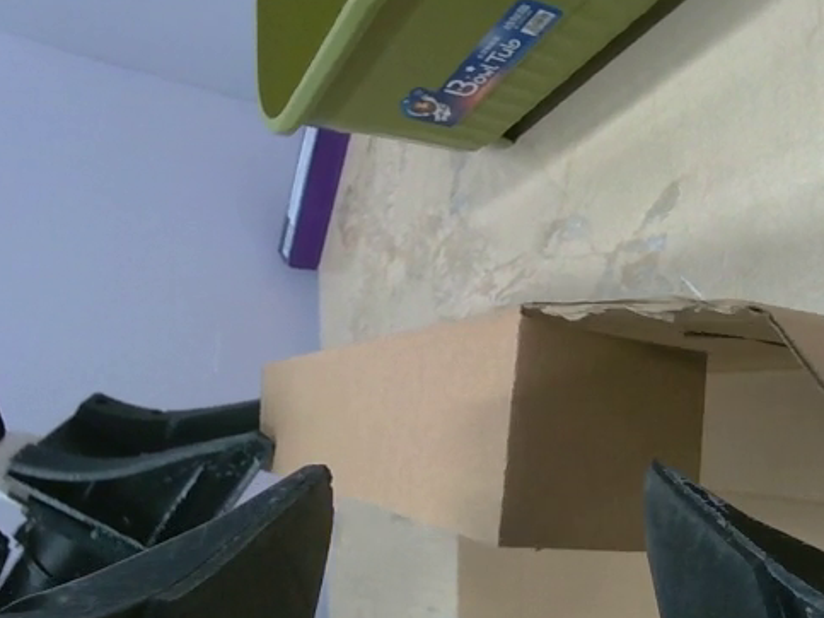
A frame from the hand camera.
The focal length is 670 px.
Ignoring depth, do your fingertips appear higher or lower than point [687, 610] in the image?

In the image, the fingertips appear higher than point [687, 610].

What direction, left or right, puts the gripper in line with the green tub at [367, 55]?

Confirmed: left.

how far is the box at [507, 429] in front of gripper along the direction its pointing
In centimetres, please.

About 1.5 centimetres along the axis.

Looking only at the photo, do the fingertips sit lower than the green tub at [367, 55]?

Yes.

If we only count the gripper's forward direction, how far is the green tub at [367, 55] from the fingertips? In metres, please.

0.284 metres along the approach axis.

